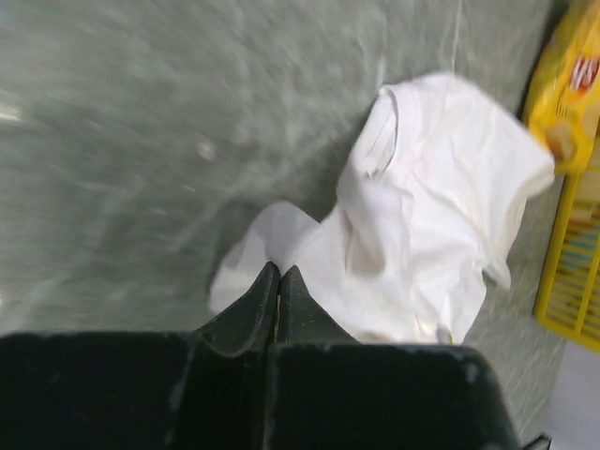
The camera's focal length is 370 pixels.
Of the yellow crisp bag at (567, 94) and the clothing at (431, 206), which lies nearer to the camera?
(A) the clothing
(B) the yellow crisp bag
A
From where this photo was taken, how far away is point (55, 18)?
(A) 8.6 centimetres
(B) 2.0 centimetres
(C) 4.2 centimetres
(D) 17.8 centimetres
D
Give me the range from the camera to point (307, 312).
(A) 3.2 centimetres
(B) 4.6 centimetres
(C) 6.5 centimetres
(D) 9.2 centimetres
D
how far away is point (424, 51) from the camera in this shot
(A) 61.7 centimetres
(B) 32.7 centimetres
B
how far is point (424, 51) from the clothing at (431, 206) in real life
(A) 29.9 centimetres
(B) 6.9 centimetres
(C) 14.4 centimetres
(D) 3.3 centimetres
C
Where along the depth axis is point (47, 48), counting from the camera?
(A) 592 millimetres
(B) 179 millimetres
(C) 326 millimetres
B
